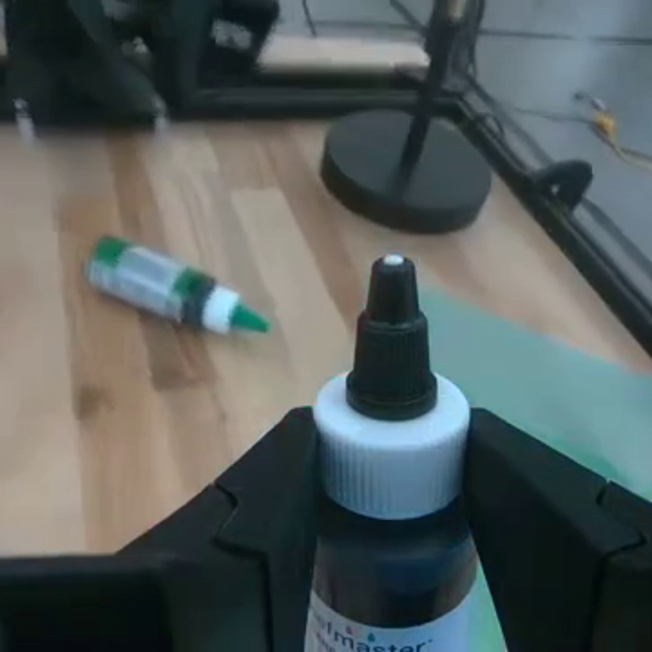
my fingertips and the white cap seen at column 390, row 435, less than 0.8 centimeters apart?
No

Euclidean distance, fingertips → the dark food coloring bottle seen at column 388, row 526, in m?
0.020 meters

